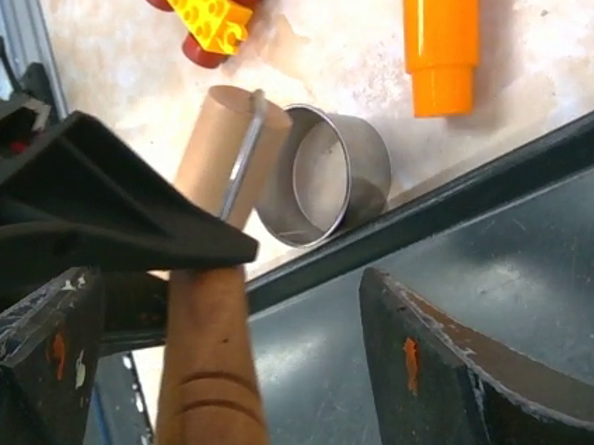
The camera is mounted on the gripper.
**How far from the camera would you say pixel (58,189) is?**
17.9cm

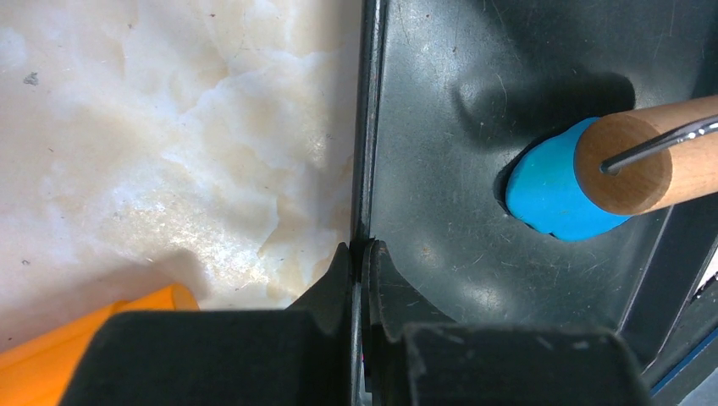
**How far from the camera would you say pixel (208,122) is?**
13.0cm

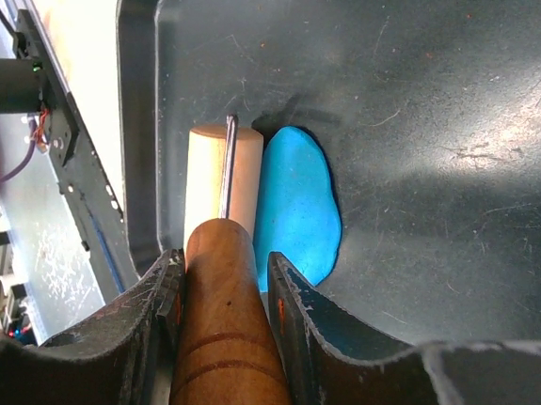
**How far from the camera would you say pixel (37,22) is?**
46.7cm

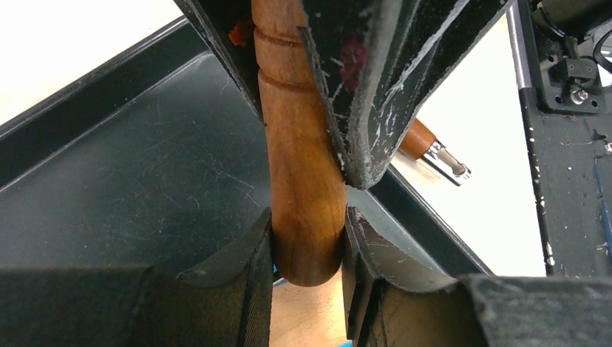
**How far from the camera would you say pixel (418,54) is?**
6.5cm

